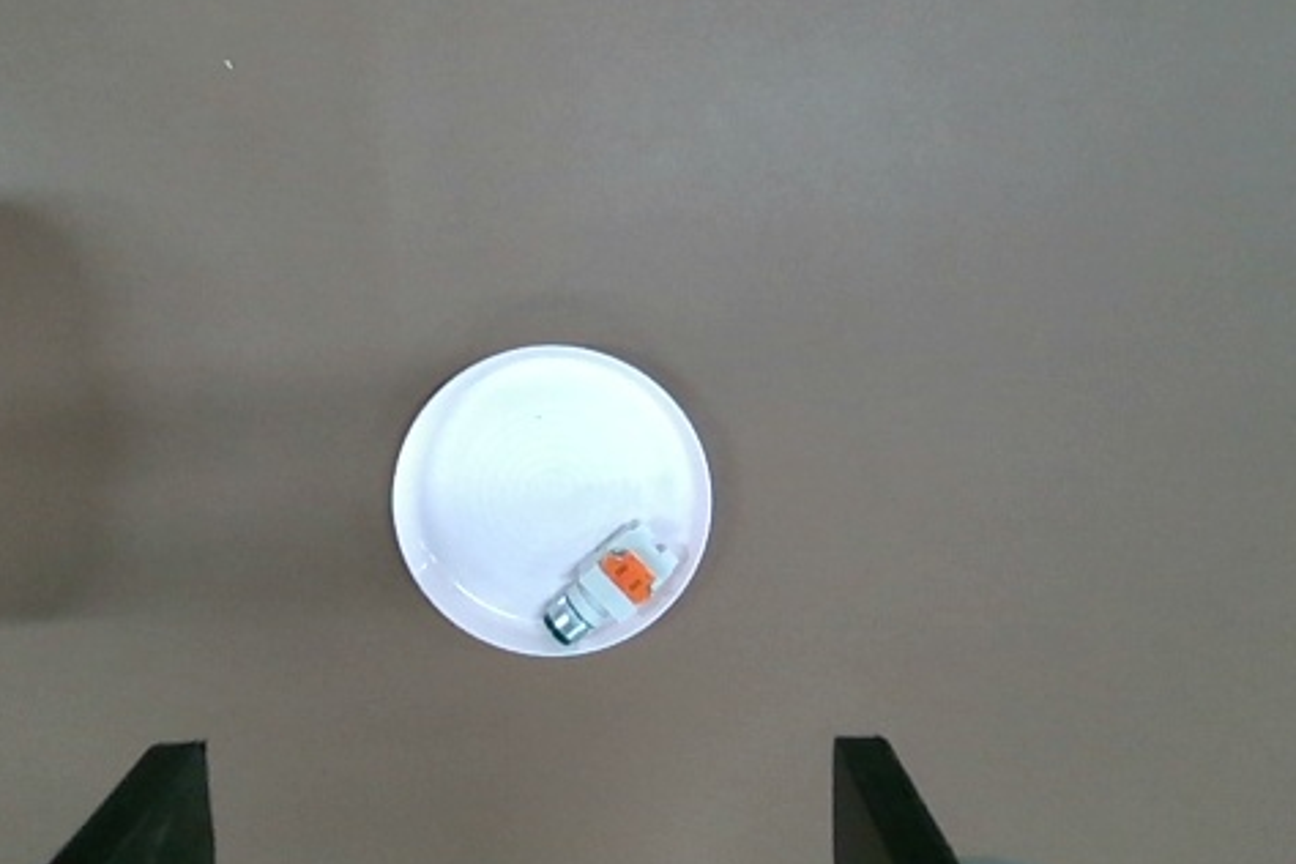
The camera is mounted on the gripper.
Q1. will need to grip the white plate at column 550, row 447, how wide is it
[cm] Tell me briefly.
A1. My estimate is 18.3 cm.

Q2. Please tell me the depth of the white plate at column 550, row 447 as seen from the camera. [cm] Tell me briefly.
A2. Around 62.1 cm.

